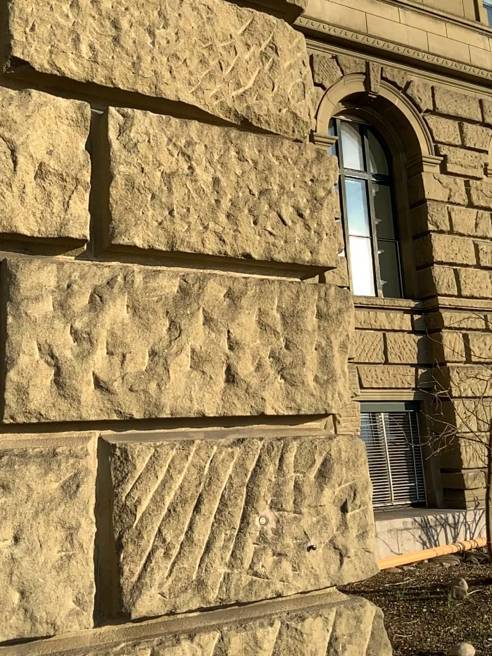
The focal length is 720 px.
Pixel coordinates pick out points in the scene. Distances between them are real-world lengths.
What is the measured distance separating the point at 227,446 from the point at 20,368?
651 mm

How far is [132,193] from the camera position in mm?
2134

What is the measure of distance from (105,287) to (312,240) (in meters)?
0.77

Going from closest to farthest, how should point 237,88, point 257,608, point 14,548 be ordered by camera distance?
point 14,548, point 257,608, point 237,88

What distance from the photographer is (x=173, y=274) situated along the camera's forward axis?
2.14 metres

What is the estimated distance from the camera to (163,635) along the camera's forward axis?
195 cm

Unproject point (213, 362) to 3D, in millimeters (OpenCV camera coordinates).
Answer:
(-96, 101, 2148)

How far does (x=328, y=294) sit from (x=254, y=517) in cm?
76

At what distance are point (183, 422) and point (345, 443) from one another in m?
0.54

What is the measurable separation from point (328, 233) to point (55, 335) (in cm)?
103

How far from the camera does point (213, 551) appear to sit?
2046 mm

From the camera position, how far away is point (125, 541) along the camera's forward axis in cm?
193

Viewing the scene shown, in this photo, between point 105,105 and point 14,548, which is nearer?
point 14,548

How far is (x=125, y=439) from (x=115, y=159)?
825 millimetres

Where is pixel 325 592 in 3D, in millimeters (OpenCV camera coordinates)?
(239, 795, 2233)

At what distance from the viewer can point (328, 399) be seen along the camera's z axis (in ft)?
7.60

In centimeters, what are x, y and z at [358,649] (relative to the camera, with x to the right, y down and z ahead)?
(34, 97, 225)

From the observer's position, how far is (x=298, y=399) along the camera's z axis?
2276mm

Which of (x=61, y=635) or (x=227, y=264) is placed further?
(x=227, y=264)

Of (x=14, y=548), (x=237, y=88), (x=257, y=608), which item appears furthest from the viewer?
(x=237, y=88)

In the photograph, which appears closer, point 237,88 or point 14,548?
point 14,548

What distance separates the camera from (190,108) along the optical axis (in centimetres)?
232

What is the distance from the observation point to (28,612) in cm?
176
